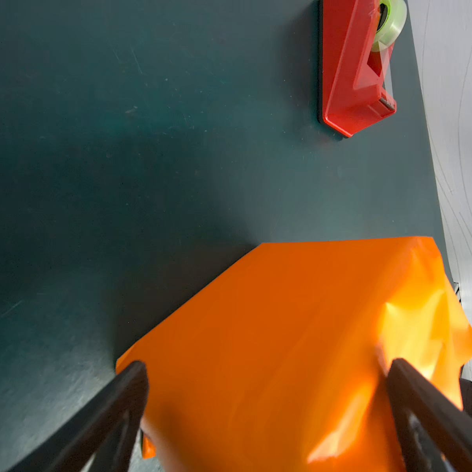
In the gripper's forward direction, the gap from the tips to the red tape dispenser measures twenty-seven centimetres.
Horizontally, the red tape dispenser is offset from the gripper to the right.
